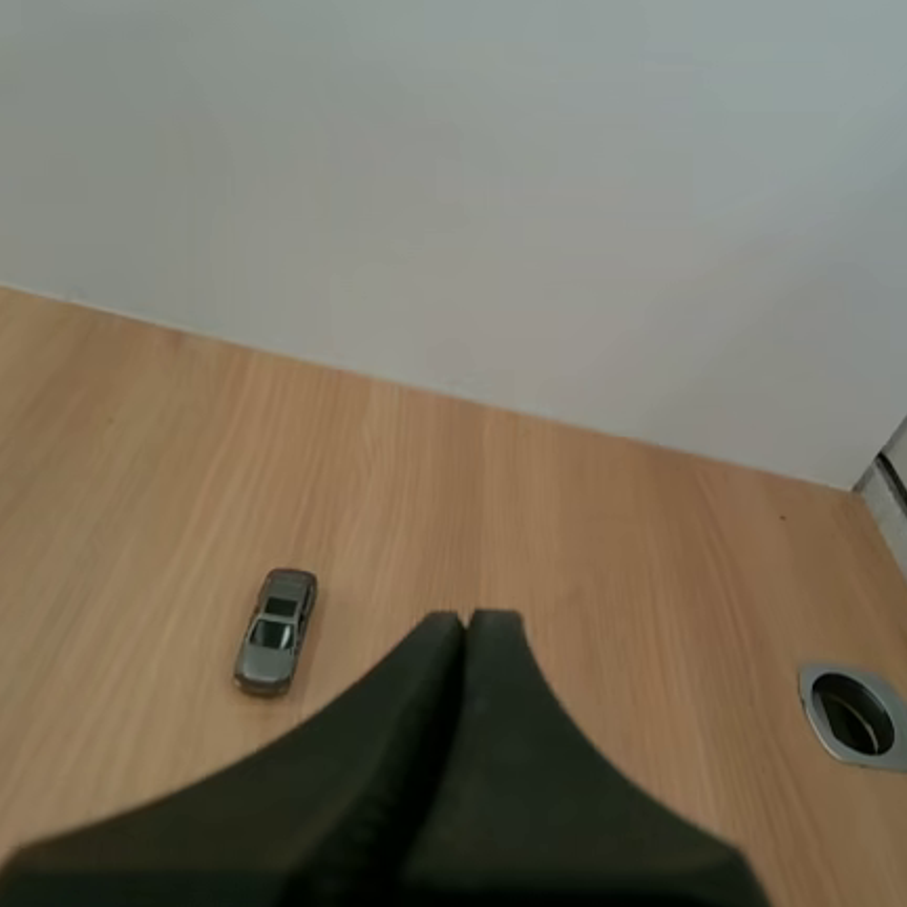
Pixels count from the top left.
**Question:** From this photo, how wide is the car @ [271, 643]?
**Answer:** 1.0 inches

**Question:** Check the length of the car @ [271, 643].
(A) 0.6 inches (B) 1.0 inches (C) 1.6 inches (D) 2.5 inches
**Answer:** D

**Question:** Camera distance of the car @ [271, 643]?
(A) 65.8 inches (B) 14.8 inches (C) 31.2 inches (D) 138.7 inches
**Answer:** B

